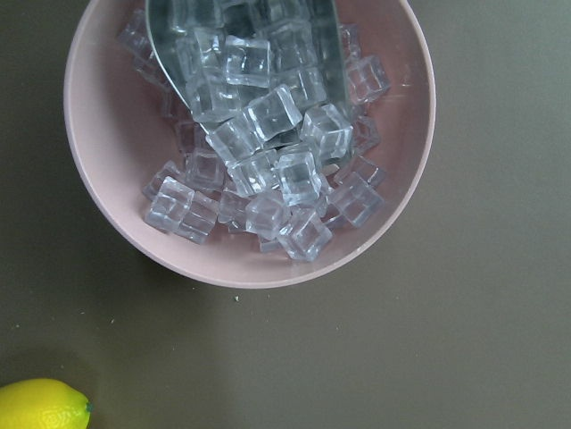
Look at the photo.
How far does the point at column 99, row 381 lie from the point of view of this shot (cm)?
roughly 32.8 cm
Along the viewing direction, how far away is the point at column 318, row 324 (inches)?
roughly 13.1 in
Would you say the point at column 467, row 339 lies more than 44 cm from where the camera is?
no
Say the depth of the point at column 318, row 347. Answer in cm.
roughly 33.5 cm
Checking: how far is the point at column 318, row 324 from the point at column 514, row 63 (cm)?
roughly 26.0 cm
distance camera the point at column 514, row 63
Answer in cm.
roughly 32.5 cm
